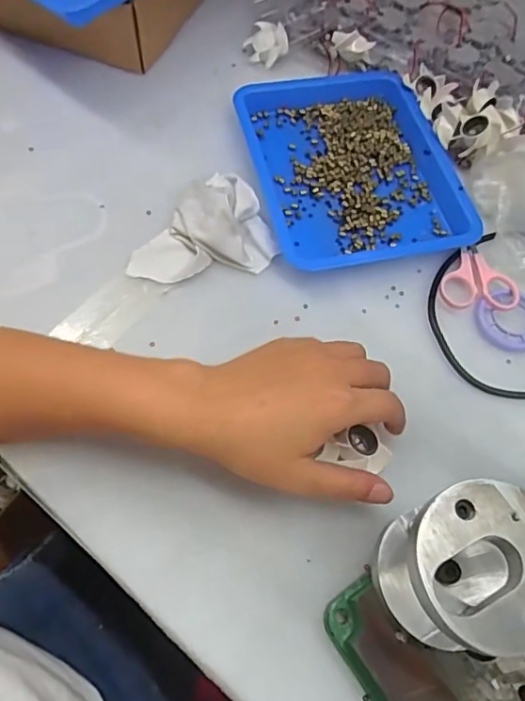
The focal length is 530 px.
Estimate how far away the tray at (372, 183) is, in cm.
48.4
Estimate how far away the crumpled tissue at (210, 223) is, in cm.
43.2
